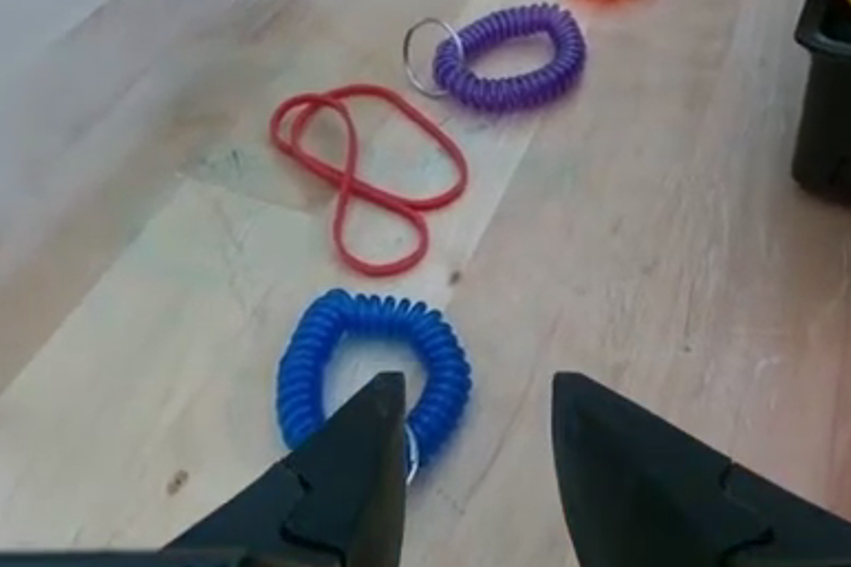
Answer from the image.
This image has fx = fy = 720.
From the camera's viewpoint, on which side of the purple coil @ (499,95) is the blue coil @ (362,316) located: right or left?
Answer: left
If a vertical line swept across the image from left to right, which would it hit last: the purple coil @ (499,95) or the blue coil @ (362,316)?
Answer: the purple coil
